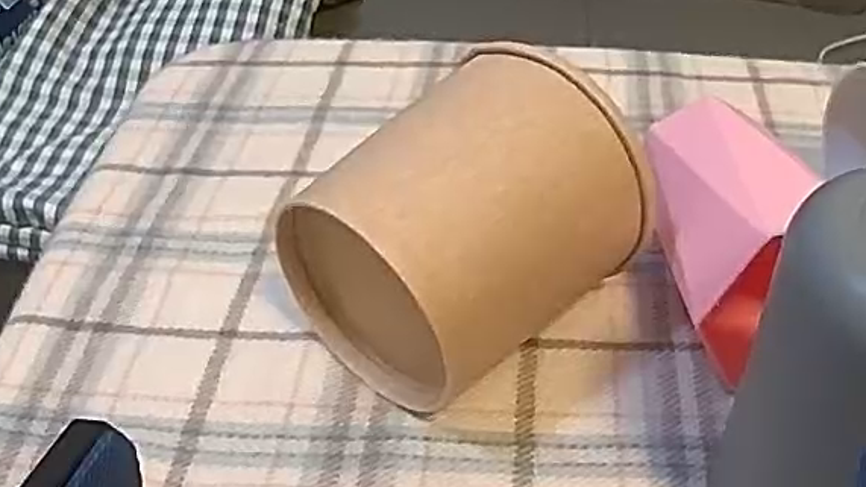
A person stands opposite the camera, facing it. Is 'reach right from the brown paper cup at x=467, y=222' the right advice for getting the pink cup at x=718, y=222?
No

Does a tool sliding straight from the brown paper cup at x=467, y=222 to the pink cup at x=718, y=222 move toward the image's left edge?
No

